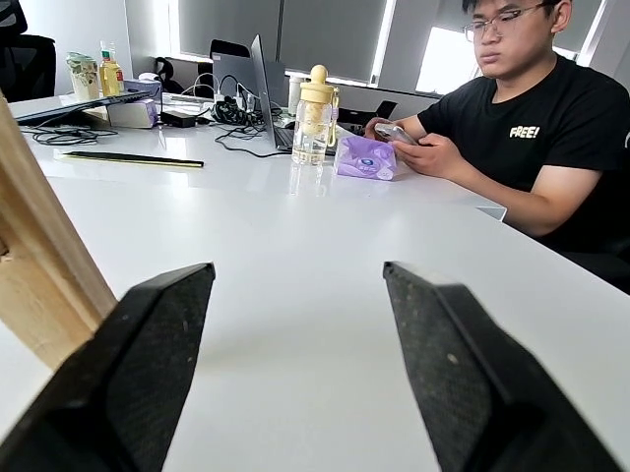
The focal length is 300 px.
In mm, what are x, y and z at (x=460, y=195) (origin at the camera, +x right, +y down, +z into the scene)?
(317, -119, 615)

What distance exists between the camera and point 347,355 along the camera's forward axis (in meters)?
0.196

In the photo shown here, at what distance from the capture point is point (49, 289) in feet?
0.343

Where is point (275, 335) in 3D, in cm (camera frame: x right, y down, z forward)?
(-2.1, 5.6, 20.3)

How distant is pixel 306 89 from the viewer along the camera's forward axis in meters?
0.608

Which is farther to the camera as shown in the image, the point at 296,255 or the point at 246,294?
the point at 296,255

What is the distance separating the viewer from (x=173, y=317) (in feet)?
0.249

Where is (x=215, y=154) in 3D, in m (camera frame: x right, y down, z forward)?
(-0.192, -0.207, 0.629)

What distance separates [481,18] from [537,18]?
4.13 inches

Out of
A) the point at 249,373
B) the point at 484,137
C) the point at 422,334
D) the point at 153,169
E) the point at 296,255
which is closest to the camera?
the point at 422,334

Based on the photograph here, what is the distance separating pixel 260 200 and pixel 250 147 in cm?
36.5

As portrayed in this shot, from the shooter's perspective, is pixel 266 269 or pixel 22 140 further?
pixel 266 269

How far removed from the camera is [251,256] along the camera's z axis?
0.957 ft

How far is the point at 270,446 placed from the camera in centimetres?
14.0

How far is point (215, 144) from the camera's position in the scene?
724 mm

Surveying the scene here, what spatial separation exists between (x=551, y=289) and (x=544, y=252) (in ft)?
0.370

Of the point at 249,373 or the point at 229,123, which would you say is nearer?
the point at 249,373

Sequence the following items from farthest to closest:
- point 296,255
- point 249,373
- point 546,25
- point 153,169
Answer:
point 546,25, point 153,169, point 296,255, point 249,373

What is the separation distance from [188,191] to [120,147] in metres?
0.266

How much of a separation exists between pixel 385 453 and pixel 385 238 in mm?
259

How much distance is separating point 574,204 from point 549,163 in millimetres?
101

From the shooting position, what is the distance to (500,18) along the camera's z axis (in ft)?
2.007

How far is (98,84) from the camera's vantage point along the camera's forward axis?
98.5 cm
